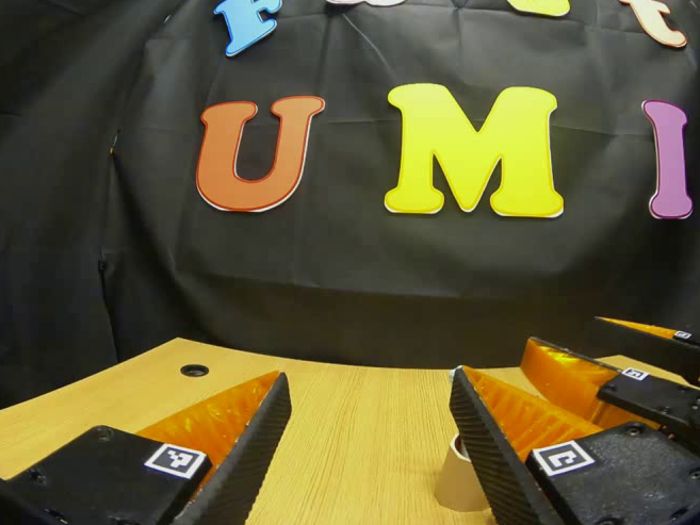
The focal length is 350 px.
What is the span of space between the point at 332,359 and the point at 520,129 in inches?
23.73

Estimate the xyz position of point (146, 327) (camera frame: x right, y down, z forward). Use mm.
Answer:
(-466, 176, 668)

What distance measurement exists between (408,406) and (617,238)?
50.9 cm

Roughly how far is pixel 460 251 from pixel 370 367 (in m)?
0.280

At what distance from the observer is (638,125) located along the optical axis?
464 mm

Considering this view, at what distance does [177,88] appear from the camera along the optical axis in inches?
25.05

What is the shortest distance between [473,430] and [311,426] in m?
0.345

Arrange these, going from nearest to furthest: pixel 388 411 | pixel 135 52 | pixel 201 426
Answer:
pixel 201 426, pixel 388 411, pixel 135 52

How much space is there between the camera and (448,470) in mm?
235

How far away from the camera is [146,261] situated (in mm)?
652

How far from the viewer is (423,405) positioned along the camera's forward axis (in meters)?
0.452

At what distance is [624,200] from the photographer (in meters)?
0.487

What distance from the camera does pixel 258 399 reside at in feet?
0.402

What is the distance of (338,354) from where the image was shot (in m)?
0.604

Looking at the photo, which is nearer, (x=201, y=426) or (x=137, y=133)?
(x=201, y=426)

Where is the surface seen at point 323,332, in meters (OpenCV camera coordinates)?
(-0.049, 0.144, 0.603)

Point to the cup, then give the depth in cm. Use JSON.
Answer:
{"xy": [459, 477], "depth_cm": 21.6}
